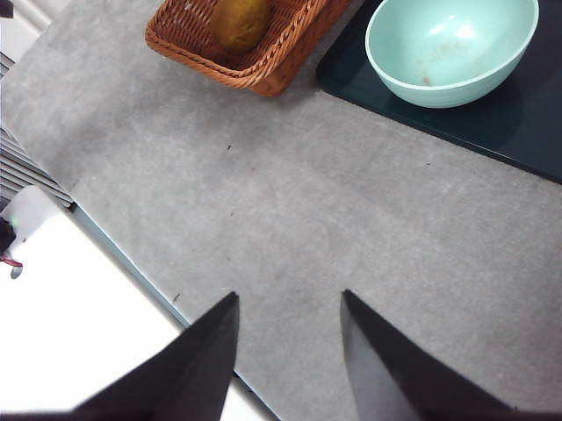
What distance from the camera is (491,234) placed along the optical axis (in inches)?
11.11

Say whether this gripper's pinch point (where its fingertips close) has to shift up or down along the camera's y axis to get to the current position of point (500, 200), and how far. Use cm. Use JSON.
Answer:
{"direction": "up", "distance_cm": 3.6}

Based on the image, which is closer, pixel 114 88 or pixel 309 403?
pixel 309 403

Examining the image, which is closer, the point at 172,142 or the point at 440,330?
the point at 440,330

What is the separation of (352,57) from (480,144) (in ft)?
0.509

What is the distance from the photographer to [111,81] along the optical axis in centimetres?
52.7

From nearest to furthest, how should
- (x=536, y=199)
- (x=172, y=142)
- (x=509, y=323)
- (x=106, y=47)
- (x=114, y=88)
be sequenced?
(x=509, y=323), (x=536, y=199), (x=172, y=142), (x=114, y=88), (x=106, y=47)

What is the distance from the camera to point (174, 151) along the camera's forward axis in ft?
1.424

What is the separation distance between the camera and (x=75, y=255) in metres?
0.428

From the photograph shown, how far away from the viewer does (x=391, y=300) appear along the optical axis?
0.290 metres

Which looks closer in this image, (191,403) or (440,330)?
(191,403)

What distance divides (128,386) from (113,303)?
34.6cm

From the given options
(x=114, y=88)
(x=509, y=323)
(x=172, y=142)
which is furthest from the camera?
(x=114, y=88)

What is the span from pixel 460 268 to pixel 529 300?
0.045 meters

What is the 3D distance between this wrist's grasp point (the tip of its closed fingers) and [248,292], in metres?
0.219

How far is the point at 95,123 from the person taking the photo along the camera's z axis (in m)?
0.506

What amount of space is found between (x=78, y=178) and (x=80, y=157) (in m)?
0.031

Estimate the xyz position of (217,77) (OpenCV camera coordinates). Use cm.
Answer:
(-6.4, -12.0, 36.2)

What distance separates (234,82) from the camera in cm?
34.9

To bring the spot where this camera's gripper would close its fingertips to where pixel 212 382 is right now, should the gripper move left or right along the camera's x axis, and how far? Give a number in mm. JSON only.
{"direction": "left", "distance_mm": 19}

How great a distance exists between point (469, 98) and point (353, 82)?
116mm

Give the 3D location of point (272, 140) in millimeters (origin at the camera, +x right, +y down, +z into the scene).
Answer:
(-15, -68, 389)

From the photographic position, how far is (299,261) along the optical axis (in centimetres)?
32.8

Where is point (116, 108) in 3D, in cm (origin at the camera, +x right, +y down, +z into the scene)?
(-21.7, -12.8, 50.2)

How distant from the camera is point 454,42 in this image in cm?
34.7

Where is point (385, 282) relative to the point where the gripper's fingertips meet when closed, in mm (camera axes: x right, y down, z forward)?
(72, 26, 173)

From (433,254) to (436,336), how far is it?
5.7cm
